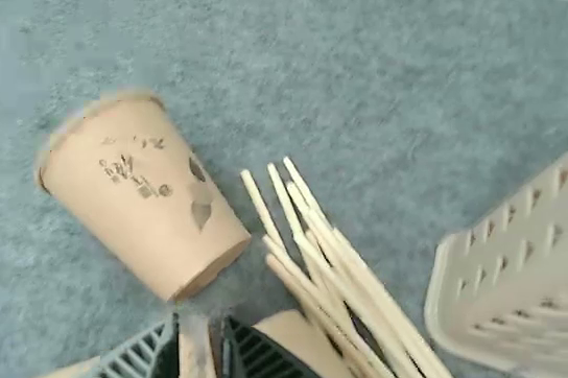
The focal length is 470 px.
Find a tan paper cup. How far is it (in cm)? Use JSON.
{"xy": [119, 164], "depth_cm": 19.4}
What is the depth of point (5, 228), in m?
0.25
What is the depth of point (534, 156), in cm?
28.0
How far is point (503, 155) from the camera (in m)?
0.28
